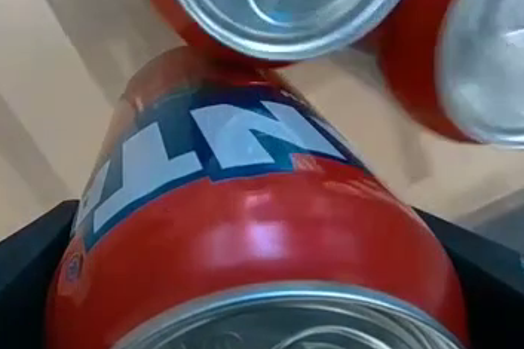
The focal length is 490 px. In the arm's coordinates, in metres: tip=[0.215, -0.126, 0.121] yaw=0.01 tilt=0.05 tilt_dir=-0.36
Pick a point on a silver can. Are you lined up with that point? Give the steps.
Silver can: at (310, 348)
Going straight down, the gripper lands at: (240, 228)
Offset right in the image ≈ 0.003 m
Offset up in the image ≈ 0.008 m (as if seen from straight overhead; perspective puts the point's pixel below the landing spot)
Image right, in the arm's axes = (cos(yaw), sin(yaw)) = (cos(0.01), sin(0.01)) = (1.000, 0.010)
Image up, in the arm's axes = (-sin(yaw), cos(yaw)) = (-0.010, 1.000)
Move = offset right * image right + offset up * image up = 0.003 * (1.000, 0.010) + 0.008 * (-0.010, 1.000) = (0.003, 0.008) m
New position = tip + move = (0.215, -0.126) + (0.003, 0.008) = (0.218, -0.118) m
Distance to move = sqrt(0.003^2 + 0.008^2) = 0.009 m
Lined up (within 0.02 m)? 0.009 < 0.02, so yes
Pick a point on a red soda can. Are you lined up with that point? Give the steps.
Red soda can: at (254, 293)
Going straight down, the gripper lands at: (240, 228)
Offset right in the image ≈ -0.005 m (as if seen from straight overhead; perspective puts the point's pixel right of the landing spot)
Offset up in the image ≈ 0.018 m (as if seen from straight overhead; perspective puts the point's pixel below the landing spot)
Image right, in the arm's axes = (cos(yaw), sin(yaw)) = (cos(0.01), sin(0.01)) = (1.000, 0.010)
Image up, in the arm's axes = (-sin(yaw), cos(yaw)) = (-0.010, 1.000)
Move = offset right * image right + offset up * image up = -0.005 * (1.000, 0.010) + 0.018 * (-0.010, 1.000) = (-0.005, 0.018) m
New position = tip + move = (0.215, -0.126) + (-0.005, 0.018) = (0.210, -0.108) m
Distance to move = sqrt((-0.005)^2 + 0.018^2) = 0.019 m
Lined up (within 0.02 m)? 0.019 < 0.02, so yes
